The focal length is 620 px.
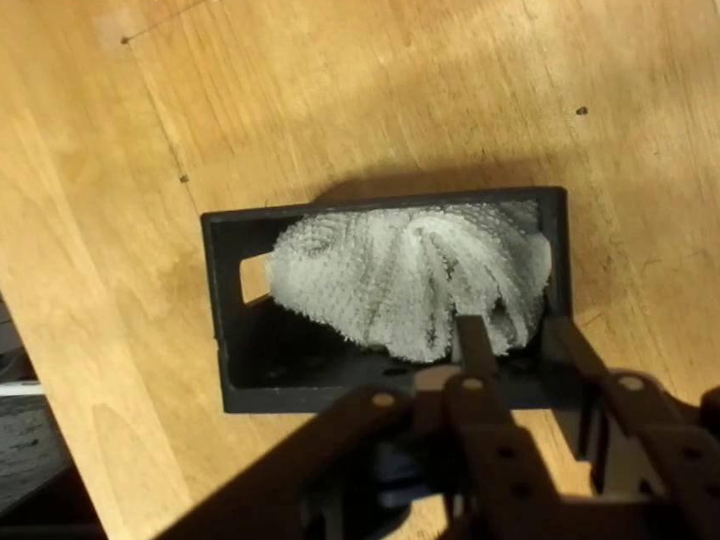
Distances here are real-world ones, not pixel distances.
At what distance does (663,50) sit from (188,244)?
289 mm

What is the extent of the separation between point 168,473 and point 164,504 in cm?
2.2

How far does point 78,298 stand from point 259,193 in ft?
0.47

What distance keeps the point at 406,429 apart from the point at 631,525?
42 mm

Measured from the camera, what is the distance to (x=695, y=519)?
0.246ft

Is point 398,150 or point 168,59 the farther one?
point 168,59

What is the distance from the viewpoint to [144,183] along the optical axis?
15.25 inches

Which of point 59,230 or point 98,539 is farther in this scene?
point 98,539

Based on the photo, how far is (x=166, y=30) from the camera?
370mm

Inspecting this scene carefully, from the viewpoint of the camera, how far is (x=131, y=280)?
0.40m

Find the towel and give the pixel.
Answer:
(368, 276)

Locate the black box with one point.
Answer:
(282, 398)

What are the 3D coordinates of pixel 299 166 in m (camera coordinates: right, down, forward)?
(-0.035, -0.060, 0.364)

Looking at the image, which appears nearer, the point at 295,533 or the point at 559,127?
the point at 295,533

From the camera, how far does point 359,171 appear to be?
1.168 ft

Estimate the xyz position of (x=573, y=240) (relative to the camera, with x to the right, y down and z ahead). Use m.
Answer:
(0.118, -0.016, 0.334)

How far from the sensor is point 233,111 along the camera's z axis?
1.206 ft

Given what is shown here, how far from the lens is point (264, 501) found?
88 mm

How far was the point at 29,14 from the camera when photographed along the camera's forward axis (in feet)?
1.27

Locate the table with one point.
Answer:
(418, 124)
